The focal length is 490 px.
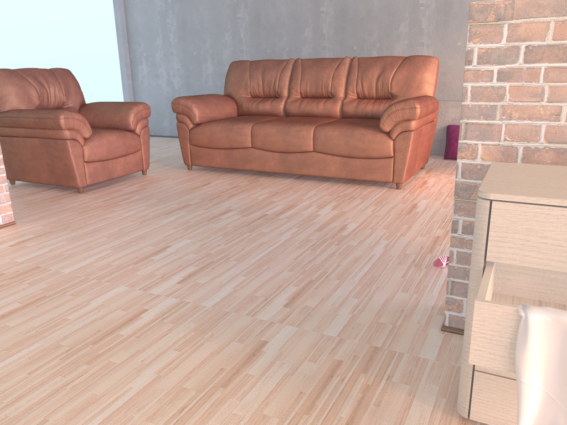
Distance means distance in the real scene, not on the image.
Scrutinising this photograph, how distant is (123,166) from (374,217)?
2.18m

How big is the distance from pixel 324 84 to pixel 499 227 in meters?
3.50

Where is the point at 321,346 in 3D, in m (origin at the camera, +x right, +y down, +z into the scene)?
(0.13, 0.44, 1.62)

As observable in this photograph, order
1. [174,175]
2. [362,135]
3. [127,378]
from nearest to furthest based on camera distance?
1. [127,378]
2. [362,135]
3. [174,175]

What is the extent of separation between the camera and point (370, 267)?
7.38 feet

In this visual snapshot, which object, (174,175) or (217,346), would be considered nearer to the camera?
(217,346)

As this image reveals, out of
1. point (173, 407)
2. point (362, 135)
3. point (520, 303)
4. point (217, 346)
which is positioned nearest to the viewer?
point (520, 303)

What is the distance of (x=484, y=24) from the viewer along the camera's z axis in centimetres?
140

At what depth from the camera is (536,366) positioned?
91cm

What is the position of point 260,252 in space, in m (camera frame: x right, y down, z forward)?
(-0.11, 0.20, 2.46)

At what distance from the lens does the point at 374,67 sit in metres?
4.21

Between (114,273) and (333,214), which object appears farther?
(333,214)

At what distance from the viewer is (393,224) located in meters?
2.84

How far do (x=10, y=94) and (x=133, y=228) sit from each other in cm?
185

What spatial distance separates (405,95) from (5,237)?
3.10m

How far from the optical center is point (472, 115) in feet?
4.86

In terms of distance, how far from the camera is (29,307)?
1.93m

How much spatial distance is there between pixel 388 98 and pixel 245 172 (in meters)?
1.40

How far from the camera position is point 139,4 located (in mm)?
6326

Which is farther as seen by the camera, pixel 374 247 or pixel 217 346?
pixel 374 247

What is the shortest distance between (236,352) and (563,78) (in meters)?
1.26

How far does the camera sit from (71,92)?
14.0 feet

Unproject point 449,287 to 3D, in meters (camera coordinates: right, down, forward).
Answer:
(0.56, 0.25, 1.65)
